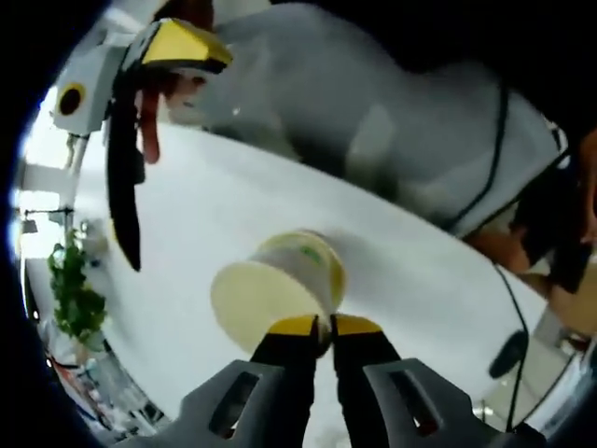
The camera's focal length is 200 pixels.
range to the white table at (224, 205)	259 mm.
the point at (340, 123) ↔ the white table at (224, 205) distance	190 mm.
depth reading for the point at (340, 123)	187 mm.
